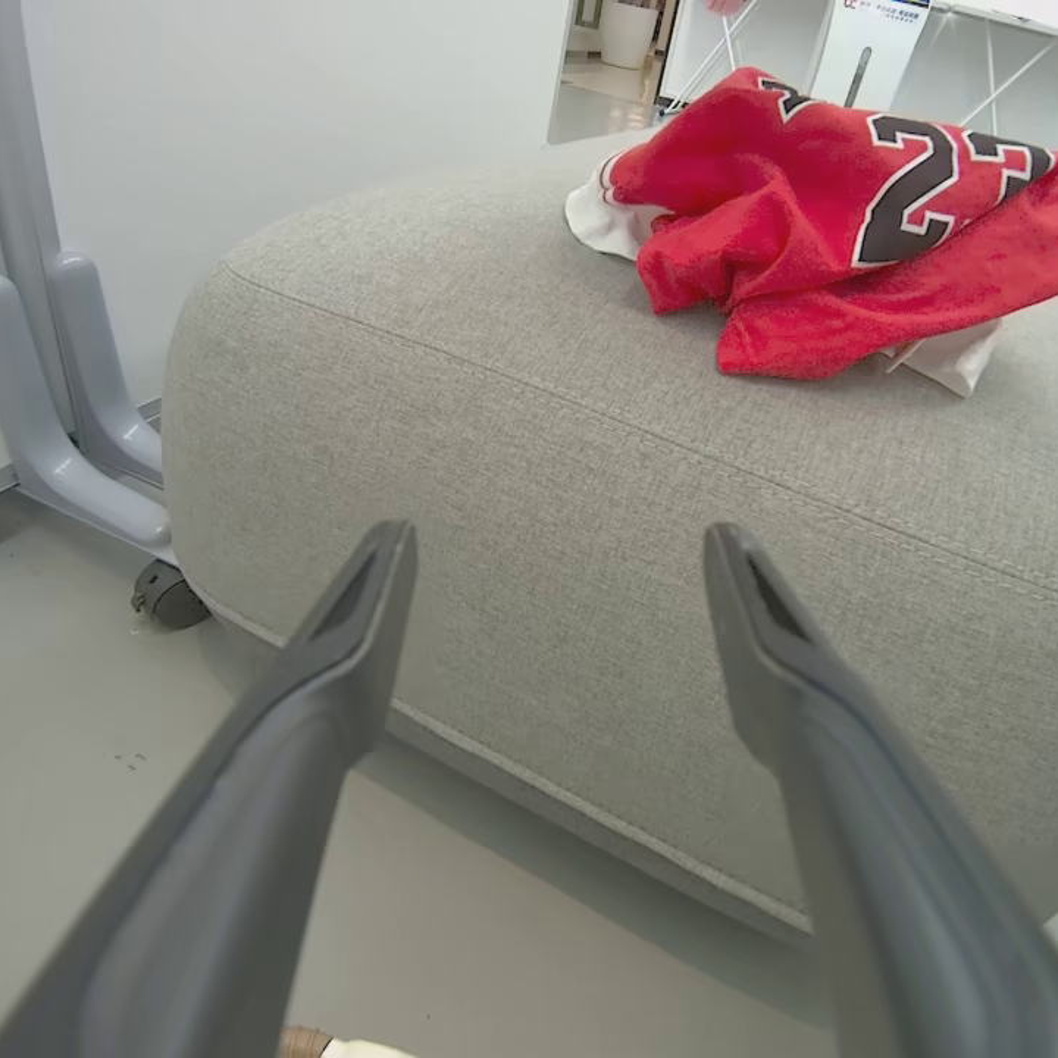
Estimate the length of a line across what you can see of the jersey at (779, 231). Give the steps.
True size ≈ 21.6 cm
Edge pixels: (590, 179), (1039, 303)
Size in pixels = √((1039 − 590)² + (303 − 179)²) = 466 px
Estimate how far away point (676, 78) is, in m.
3.33
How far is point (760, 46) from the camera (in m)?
3.09
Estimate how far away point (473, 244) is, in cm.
37.9
